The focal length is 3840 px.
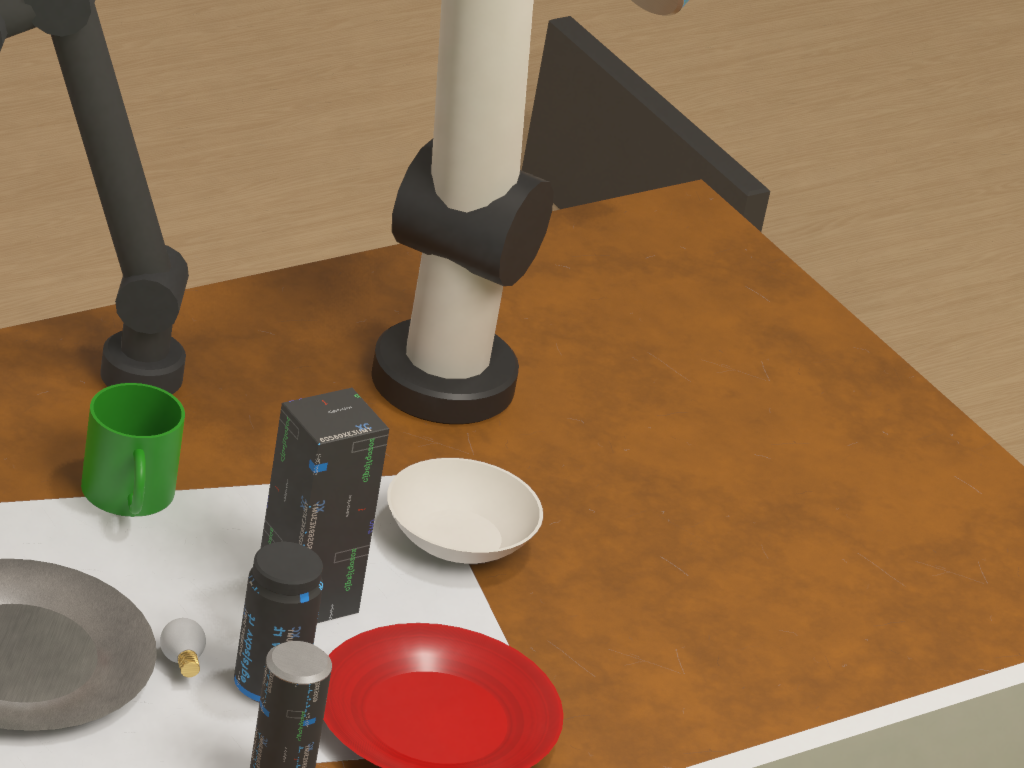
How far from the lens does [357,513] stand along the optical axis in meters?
3.282

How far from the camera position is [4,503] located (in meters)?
3.407

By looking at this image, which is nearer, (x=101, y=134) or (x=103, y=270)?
(x=101, y=134)

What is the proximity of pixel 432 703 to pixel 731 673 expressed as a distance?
0.281 metres

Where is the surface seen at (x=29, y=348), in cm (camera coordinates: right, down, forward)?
(-45.3, -3.3, 361.2)

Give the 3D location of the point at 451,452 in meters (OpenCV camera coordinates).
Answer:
(-0.056, 0.064, 3.578)

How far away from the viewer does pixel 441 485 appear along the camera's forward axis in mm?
3498

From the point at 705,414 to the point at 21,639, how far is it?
772 millimetres

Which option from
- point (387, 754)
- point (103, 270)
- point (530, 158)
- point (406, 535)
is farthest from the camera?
point (530, 158)

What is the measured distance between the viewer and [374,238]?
200.67 inches

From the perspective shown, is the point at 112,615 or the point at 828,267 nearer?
the point at 112,615

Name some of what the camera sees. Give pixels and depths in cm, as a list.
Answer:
- bulb (183, 644): 323.3 cm
- jar (277, 608): 316.8 cm

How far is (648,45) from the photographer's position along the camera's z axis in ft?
18.541

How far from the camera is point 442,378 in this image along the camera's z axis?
142.29 inches

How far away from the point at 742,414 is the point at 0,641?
32.42 inches

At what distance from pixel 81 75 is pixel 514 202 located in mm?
410

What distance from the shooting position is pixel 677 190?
4035mm

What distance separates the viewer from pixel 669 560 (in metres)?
3.491
